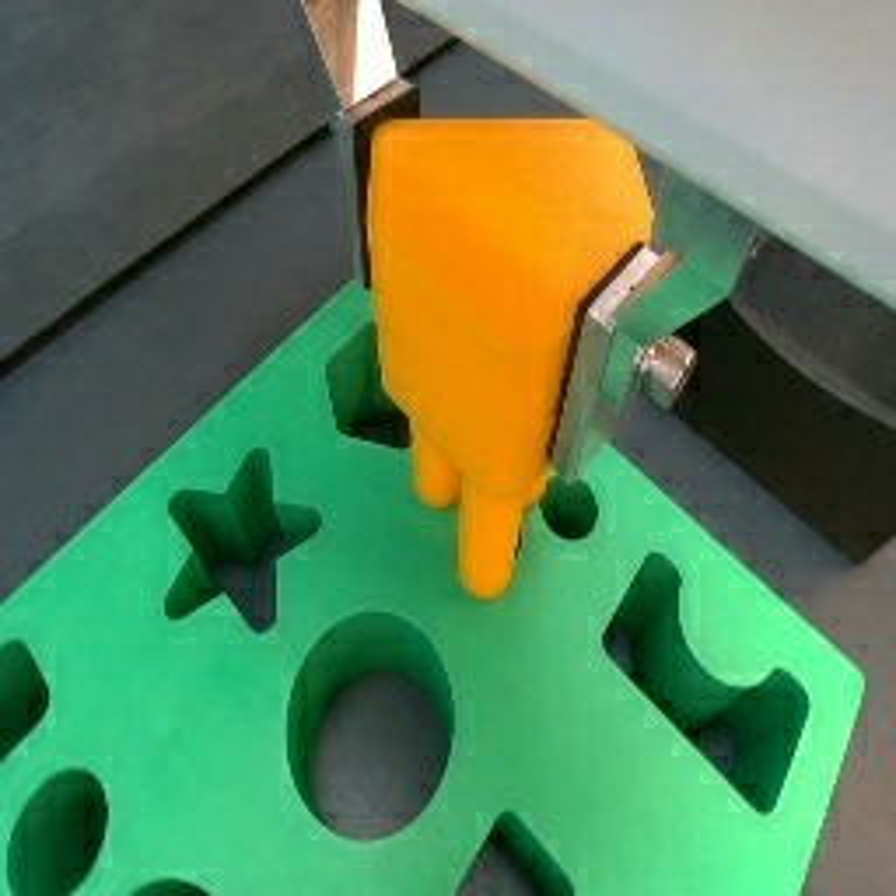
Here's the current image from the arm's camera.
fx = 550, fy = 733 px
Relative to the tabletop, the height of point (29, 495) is 0.0 centimeters.
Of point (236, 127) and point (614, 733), point (614, 733) is higher.
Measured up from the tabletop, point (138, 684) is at 4.8 centimeters.
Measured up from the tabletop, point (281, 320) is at 0.0 centimeters.
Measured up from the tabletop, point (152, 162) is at 2.9 centimeters.
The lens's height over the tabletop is 22.5 centimeters.
